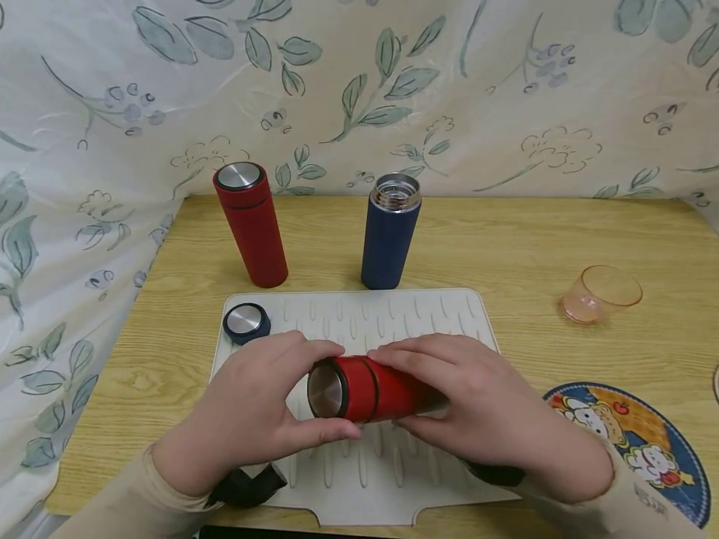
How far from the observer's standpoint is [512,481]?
1.036 feet

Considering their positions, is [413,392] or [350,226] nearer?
[413,392]

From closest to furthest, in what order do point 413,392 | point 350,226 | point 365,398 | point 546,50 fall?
point 365,398 < point 413,392 < point 546,50 < point 350,226

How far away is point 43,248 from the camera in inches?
14.40

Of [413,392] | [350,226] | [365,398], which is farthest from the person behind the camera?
[350,226]

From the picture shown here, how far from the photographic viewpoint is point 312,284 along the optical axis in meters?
0.578

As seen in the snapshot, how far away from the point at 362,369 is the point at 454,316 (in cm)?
29.2

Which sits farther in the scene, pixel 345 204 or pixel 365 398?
pixel 345 204

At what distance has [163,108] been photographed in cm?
43.3

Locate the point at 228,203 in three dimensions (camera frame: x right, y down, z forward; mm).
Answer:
(-161, -91, 419)

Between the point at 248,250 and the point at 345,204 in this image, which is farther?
the point at 345,204

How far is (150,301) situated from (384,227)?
402 mm

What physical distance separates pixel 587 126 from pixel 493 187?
0.578ft

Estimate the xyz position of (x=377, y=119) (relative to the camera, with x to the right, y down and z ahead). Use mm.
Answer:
(29, -276, 590)

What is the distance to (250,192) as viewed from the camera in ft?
1.352

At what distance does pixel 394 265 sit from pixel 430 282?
0.089 m

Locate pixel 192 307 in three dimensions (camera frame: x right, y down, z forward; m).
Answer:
(-0.269, 0.069, 0.543)

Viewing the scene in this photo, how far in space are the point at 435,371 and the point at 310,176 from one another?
20.30 inches

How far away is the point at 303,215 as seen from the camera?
0.687m

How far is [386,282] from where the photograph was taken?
56.2 centimetres

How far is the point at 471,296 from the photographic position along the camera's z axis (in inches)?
22.64

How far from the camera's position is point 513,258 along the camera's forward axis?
639 mm

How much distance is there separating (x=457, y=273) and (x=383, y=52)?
15.23 inches
